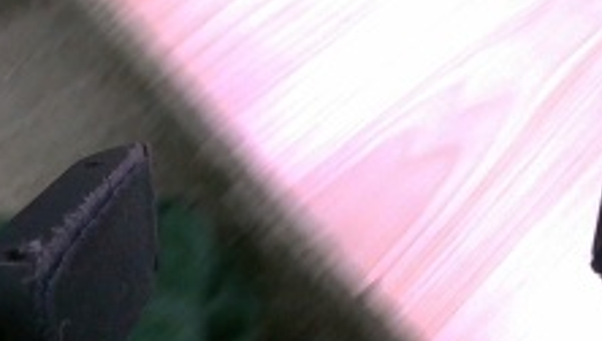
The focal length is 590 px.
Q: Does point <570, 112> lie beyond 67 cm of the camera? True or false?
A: false
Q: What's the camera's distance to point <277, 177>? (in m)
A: 0.266 m
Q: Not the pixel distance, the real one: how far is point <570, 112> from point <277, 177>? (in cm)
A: 14.5 cm
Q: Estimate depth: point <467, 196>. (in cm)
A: 26.4 cm
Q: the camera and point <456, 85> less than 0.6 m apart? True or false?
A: true
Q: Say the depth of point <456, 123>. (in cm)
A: 27.6 cm
